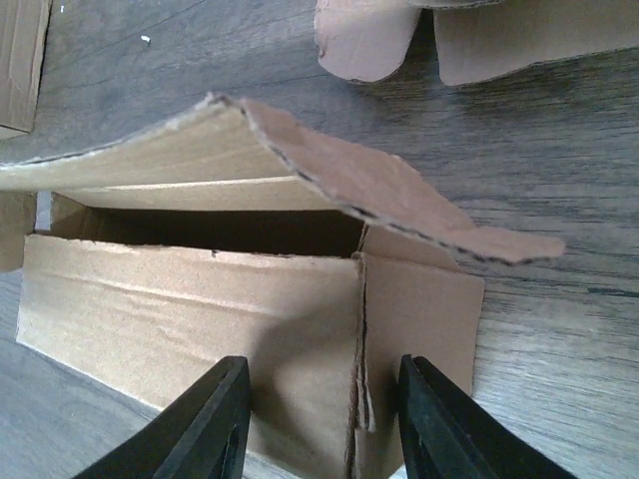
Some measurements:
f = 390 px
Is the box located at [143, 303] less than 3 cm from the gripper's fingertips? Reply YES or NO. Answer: NO.
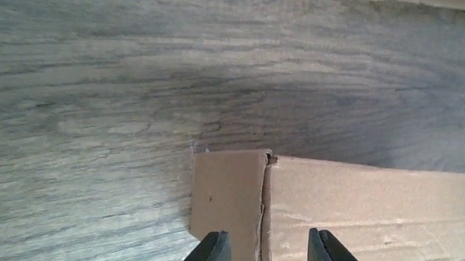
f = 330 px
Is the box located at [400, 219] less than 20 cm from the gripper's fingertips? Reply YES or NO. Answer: YES.
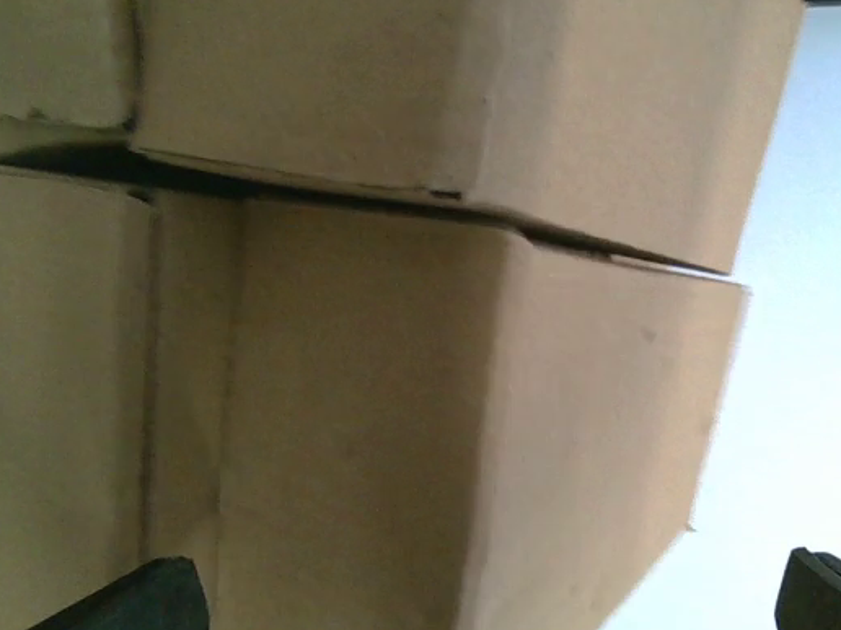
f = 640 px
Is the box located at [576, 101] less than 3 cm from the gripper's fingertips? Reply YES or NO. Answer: NO.
